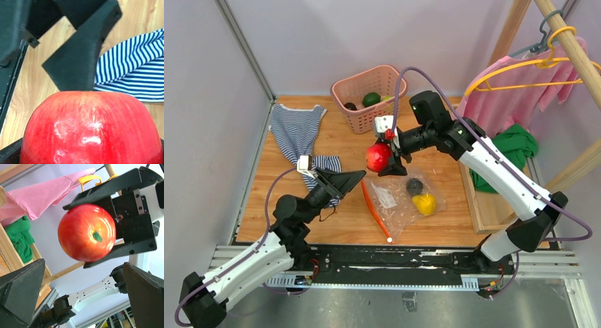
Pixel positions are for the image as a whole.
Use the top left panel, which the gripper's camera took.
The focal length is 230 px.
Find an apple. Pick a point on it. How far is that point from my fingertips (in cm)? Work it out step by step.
Where the fingertips would meet: pixel (92, 145), depth ≈ 14.9 cm
Apple: pixel (92, 163), depth ≈ 9.4 cm
Ahead = object depth - fingertip depth = 9.4 - 14.9 = -5.5 cm
Right of the fingertips ≈ 0.2 cm
Down from the fingertips ≈ 0.0 cm
Total distance = sqrt(ahead^2 + right^2 + down^2) = sqrt((-5.5)^2 + 0.2^2 + 0.0^2) = 5.5 cm
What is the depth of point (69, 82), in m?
0.214
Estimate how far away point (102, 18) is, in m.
0.222
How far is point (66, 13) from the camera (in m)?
0.210
